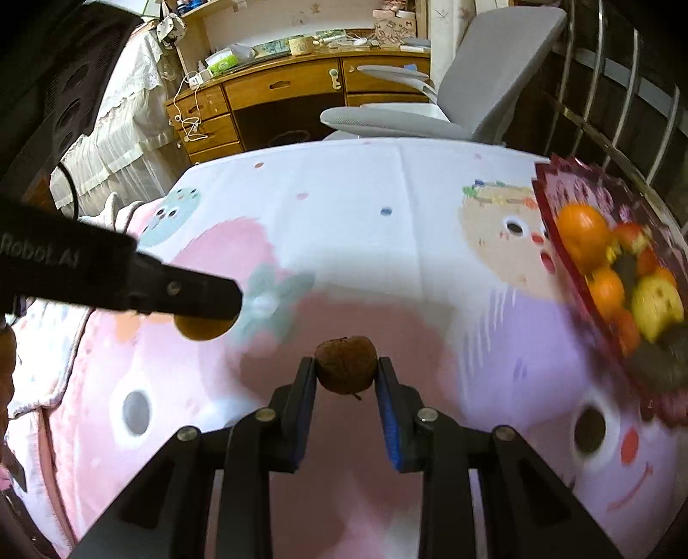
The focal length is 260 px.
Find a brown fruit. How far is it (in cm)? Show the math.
Position in the image: (346, 364)
Edges: (314, 355), (375, 371)
Apparent span = sqrt((375 - 314)^2 + (371 - 355)^2) = 63 px
Physical span ≈ 2.8 cm
Distance from the camera = focal length * physical span / apparent span = 260 * 2.8 / 63 = 11.6 cm
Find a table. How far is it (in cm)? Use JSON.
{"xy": [387, 181], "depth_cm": 25.9}
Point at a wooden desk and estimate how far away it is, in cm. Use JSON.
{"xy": [280, 95], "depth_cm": 79.6}
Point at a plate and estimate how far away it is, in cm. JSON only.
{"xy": [555, 202], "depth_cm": 15.4}
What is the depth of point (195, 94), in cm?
73.8
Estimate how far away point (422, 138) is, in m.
0.311
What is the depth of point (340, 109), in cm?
32.7
